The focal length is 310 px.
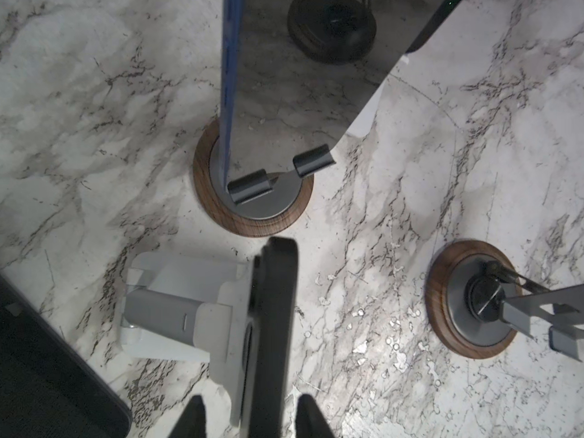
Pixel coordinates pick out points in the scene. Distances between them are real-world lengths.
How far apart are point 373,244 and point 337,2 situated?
0.206 metres

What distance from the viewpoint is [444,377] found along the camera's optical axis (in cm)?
26.9

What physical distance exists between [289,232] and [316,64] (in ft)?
0.504

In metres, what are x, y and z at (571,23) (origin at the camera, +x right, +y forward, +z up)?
(0.284, 0.375, 0.188)

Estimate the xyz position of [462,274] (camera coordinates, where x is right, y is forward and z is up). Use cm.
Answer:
(13.9, 27.6, -4.4)

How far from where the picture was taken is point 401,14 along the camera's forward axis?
3.72 inches

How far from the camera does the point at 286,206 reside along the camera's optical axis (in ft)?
0.764

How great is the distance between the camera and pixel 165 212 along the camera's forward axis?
0.212 meters

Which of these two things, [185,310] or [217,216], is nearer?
[185,310]

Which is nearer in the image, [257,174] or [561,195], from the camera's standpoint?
[257,174]

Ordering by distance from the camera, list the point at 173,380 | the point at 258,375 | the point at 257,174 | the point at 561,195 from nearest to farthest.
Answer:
the point at 258,375 < the point at 257,174 < the point at 173,380 < the point at 561,195

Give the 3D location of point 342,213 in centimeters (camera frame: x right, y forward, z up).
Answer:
(3.9, 25.9, 0.3)

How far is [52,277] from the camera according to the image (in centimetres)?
18.1

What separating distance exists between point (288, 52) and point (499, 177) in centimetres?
29.9

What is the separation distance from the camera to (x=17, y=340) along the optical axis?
163 millimetres

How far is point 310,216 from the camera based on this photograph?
250 mm

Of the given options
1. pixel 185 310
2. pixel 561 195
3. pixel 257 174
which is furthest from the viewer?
pixel 561 195

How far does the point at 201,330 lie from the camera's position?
14.0 cm

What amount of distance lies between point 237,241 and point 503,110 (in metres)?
0.282

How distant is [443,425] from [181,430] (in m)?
0.268

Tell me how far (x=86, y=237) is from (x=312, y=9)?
195 mm

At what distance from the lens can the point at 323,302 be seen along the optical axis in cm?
24.3

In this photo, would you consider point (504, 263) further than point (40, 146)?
Yes
